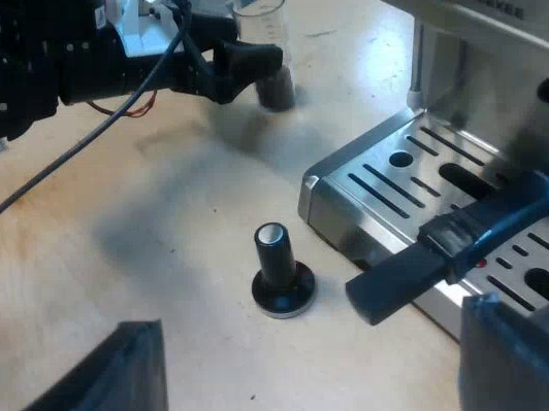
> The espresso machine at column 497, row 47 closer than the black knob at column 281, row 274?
yes
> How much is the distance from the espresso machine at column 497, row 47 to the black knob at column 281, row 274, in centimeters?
23.7 cm
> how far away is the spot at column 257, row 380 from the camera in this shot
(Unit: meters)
0.446 m
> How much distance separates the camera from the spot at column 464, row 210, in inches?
12.2 in
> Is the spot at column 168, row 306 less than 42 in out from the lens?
yes
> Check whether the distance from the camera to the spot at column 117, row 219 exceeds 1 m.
no
